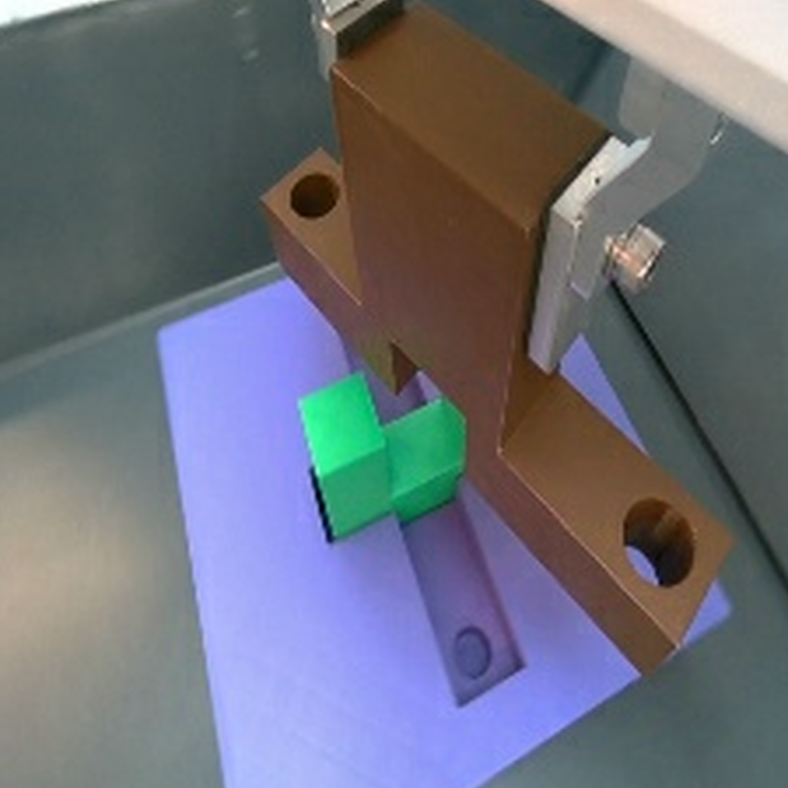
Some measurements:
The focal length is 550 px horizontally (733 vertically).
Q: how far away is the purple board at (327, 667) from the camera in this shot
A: About 24.2 cm.
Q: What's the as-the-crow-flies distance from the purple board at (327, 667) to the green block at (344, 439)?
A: About 7.9 cm.
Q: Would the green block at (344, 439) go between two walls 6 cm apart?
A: Yes.
